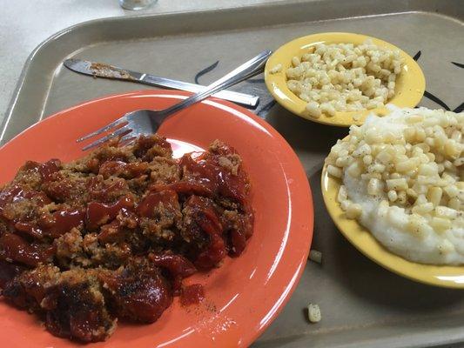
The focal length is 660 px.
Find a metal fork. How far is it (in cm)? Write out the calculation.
Location: (160, 116)
Edge pixels: (82, 149), (270, 53)
Size in the image = sqrt((270 - 82)**2 + (149 - 53)**2) = 211 px
Real size ~ 17.9 cm
Distance = focal length * real size / size in the image = 660 * 17.9 / 211 = 56.0 cm
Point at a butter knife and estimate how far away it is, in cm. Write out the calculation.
Location: (151, 79)
Edge pixels: (64, 62), (258, 102)
Size in the image = sqrt((258 - 64)**2 + (102 - 62)**2) = 198 px
Real size ~ 19.8 cm
Distance = focal length * real size / size in the image = 660 * 19.8 / 198 = 66.0 cm
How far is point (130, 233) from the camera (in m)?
0.457
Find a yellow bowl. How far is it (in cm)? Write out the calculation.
Location: (345, 119)
Edge pixels: (265, 70), (425, 86)
Size in the image = sqrt((425 - 265)**2 + (86 - 70)**2) = 161 px
Real size ~ 14.3 cm
Distance = focal length * real size / size in the image = 660 * 14.3 / 161 = 58.6 cm
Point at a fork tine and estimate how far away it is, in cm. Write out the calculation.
Location: (103, 129)
Edge pixels: (76, 141), (125, 118)
Size in the image = sqrt((125 - 76)**2 + (141 - 118)**2) = 54 px
Real size ~ 4.6 cm
Distance = focal length * real size / size in the image = 660 * 4.6 / 54 = 56.2 cm
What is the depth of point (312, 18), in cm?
73.3
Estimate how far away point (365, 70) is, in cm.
60.8
